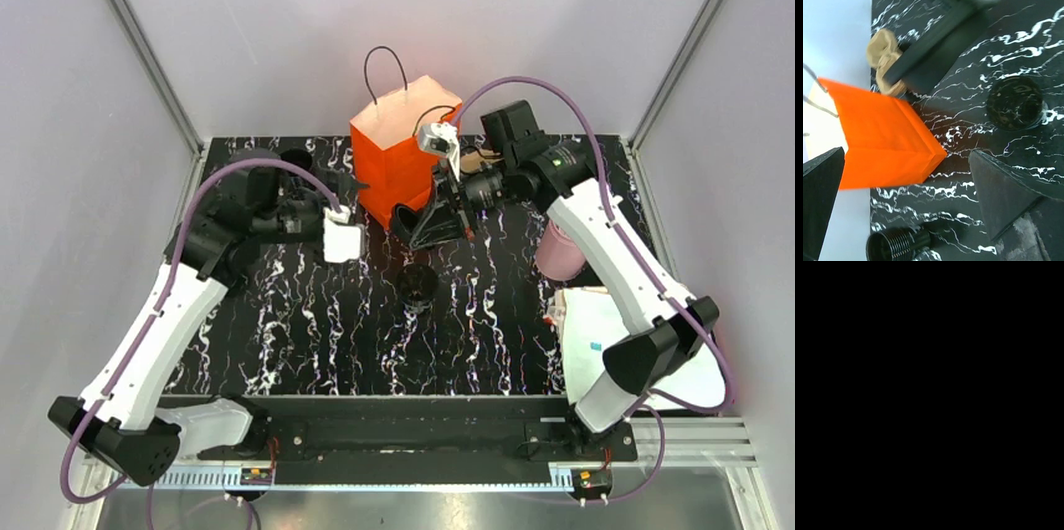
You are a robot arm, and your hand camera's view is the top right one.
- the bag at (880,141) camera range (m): 0.40
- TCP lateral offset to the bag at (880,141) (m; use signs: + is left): 0.05
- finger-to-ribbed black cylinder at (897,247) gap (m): 0.38
